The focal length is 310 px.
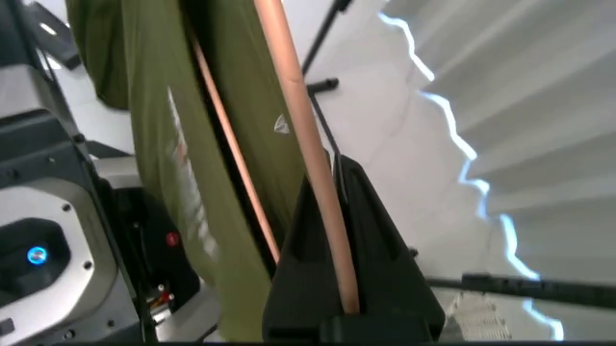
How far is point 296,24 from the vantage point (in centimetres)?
127.7

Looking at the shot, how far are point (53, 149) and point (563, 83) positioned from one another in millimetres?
1253

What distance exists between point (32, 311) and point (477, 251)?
4.514ft

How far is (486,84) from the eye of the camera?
1184 millimetres

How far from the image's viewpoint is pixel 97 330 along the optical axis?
299 mm

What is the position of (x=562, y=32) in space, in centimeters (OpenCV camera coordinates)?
(75.9, -41.7, 91.4)

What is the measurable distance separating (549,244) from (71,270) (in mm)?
1446

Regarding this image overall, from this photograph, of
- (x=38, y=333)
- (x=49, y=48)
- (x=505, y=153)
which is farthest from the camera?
(x=505, y=153)

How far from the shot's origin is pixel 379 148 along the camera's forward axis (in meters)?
1.249

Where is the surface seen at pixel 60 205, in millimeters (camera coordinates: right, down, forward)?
(-241, 32, 302)

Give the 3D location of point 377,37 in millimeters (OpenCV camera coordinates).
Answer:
(318, -607, 1387)

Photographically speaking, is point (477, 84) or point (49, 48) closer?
point (49, 48)

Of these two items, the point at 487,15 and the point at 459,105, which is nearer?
the point at 487,15

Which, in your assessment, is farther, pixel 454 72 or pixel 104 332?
pixel 454 72

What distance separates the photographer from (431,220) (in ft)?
4.051

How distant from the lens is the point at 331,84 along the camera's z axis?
1.221m

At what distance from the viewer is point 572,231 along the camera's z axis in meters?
1.077

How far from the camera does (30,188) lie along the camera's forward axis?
0.985 feet

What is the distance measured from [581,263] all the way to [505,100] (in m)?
0.633

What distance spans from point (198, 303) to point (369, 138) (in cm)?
85.0

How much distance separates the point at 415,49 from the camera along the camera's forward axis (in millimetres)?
1407

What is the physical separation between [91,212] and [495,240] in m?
1.428

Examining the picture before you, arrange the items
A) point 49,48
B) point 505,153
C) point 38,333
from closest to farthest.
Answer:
1. point 38,333
2. point 49,48
3. point 505,153
